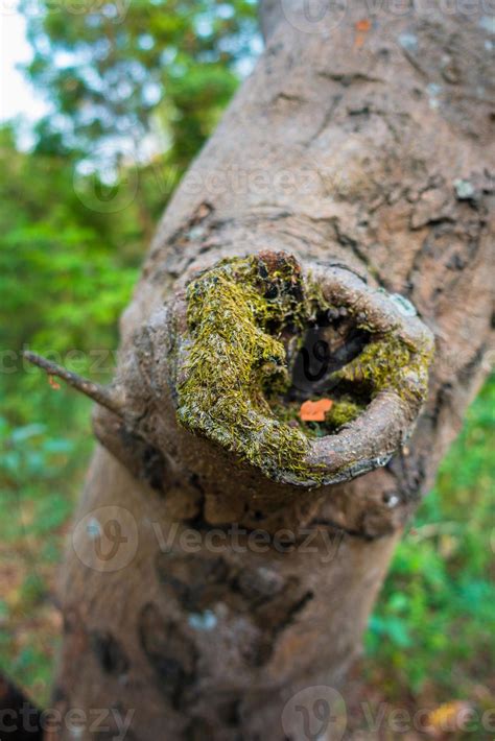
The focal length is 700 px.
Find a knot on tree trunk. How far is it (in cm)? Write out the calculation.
Location: (266, 388)
Endpoints: (100, 438), (429, 338)
Apparent size = sqrt((429 - 100)^2 + (438 - 338)^2) = 344 px
Actual size: about 13.2 cm
Distance from the camera = focal length * actual size / apparent size = 700 * 13.2 / 344 = 26.9 cm
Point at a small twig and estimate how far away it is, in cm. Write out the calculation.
Location: (78, 383)
Endpoints: (23, 352), (122, 408)
Apparent size = sqrt((122 - 23)^2 + (408 - 352)^2) = 114 px
Actual size: about 4.7 cm
Distance from the camera = focal length * actual size / apparent size = 700 * 4.7 / 114 = 28.9 cm
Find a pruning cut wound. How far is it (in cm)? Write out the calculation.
Location: (269, 356)
Endpoints: (186, 333), (420, 400)
Apparent size = sqrt((420 - 186)^2 + (400 - 333)^2) = 243 px
Actual size: about 9.1 cm
Distance from the camera = focal length * actual size / apparent size = 700 * 9.1 / 243 = 26.2 cm
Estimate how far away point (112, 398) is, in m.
0.294
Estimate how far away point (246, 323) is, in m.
0.260
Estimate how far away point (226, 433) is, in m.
0.238
